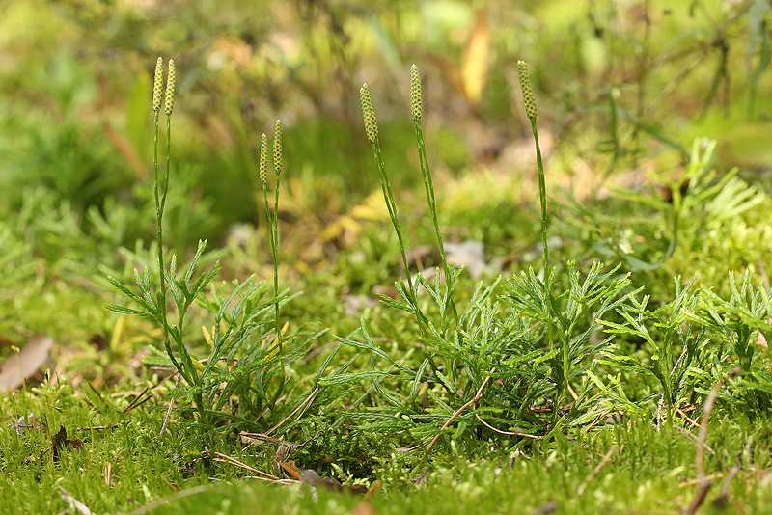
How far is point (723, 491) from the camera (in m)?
0.717
